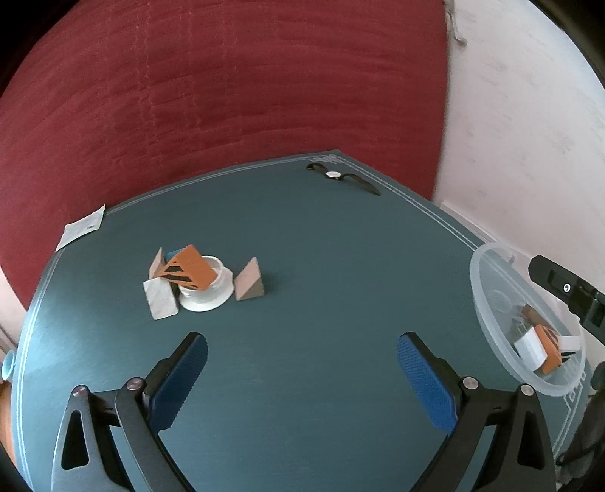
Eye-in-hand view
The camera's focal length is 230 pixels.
Roughly how far is the spot at (297, 161) from the spot at (279, 115) in the actual scene, in cm?
Straight line: 13 centimeters.

Would the spot at (483, 363) be farther from the viewpoint than the spot at (279, 115)? (yes/no)
no

Distance from camera: which is greater, the spot at (297, 161) or the spot at (375, 165)?
Probably the spot at (375, 165).

what's the real distance the spot at (189, 448) to the spot at (483, 363)
Report lengths in cm.
That's roughly 26 centimeters.

what is distance of the spot at (460, 182) to the camera
Report lengths in cm.
Approximately 75 centimeters.

